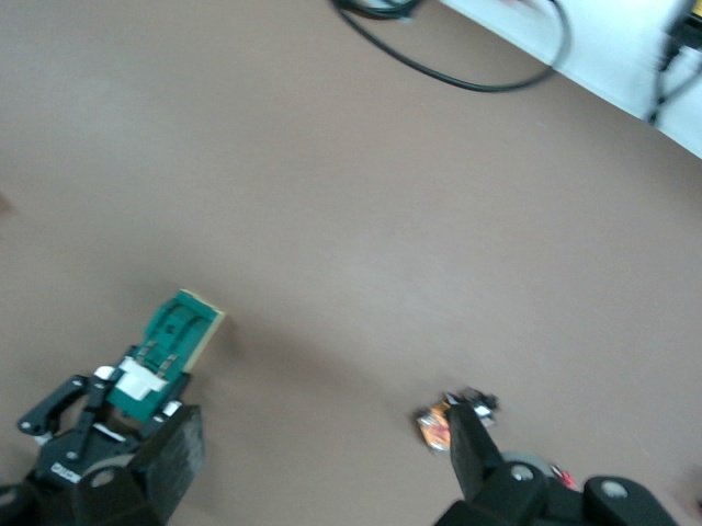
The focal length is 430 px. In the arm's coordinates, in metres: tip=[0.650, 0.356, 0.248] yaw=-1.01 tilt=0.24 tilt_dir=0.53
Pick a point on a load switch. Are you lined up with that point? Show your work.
Load switch: pixel (177, 332)
Going straight down, the gripper lands at: (339, 356)
Error right in the image: about -0.140 m
Error up in the image: about 0.027 m
Image right, in the arm's axes = (cos(yaw), sin(yaw)) = (cos(-1.01), sin(-1.01)) = (0.532, -0.847)
Image up, in the arm's axes = (-sin(yaw), cos(yaw)) = (0.847, 0.532)
Move = error right * image right + error up * image up = -0.140 * (0.532, -0.847) + 0.027 * (0.847, 0.532) = (-0.052, 0.133) m
New position = tip + move = (0.650, 0.356) + (-0.052, 0.133) = (0.598, 0.489) m
Distance to move = sqrt((-0.052)^2 + 0.133^2) = 0.143 m
Lined up (within 0.02 m)? 0.143 >= 0.02, so no
